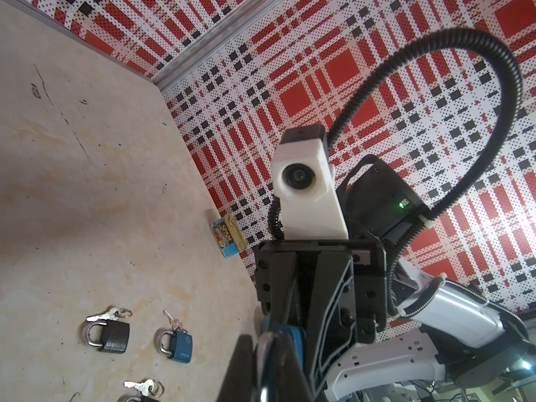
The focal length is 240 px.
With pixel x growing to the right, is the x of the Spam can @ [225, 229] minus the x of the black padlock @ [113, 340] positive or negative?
positive
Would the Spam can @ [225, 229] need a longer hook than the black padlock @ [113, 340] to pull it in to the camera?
yes
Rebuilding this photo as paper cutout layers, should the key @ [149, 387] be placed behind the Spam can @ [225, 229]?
no
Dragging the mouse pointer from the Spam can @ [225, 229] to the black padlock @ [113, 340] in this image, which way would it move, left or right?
left
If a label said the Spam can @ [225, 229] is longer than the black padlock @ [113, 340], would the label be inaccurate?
no
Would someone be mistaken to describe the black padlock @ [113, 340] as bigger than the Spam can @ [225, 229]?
yes
